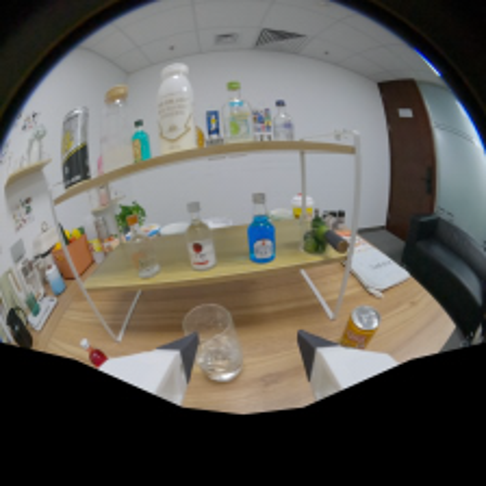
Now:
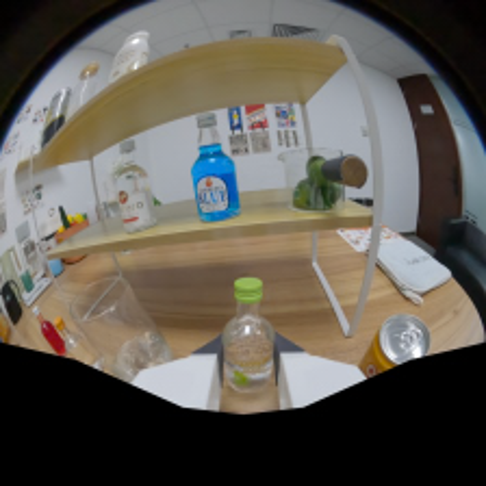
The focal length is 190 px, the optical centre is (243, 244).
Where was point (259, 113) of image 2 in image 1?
hidden
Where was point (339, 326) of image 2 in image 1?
[326, 314]
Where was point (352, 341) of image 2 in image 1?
[336, 322]
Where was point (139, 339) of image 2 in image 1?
[235, 338]
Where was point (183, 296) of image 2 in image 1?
[210, 303]
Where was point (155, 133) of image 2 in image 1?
hidden
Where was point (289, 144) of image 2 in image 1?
hidden
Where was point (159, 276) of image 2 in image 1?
[180, 288]
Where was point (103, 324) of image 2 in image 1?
[223, 335]
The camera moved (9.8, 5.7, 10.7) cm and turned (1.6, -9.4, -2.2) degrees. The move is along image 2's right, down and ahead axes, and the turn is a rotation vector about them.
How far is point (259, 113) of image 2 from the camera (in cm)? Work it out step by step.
In image 1: hidden, so can't triangulate
Depth ≈ 158.7 cm
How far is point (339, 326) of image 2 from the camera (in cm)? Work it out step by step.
In image 1: (326, 314)
Lens distortion: too large to triangulate
Depth ≈ 21.6 cm
